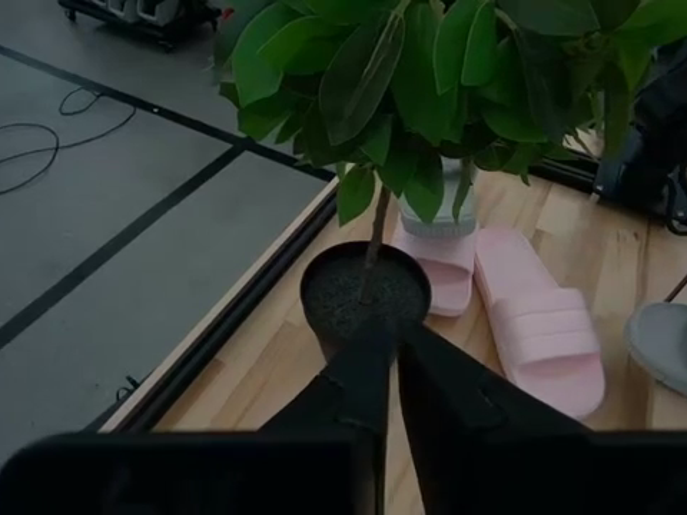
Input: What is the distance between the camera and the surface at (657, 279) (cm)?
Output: It's about 57.7 centimeters away.
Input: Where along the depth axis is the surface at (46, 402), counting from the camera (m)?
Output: Close to 1.375 meters.
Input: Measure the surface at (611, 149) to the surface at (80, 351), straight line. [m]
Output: ~1.647 meters
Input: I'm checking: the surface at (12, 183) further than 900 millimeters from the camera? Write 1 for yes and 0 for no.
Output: 1
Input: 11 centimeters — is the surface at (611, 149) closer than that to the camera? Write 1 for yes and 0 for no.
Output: 0
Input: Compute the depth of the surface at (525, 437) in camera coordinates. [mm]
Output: About 56 millimeters from the camera.
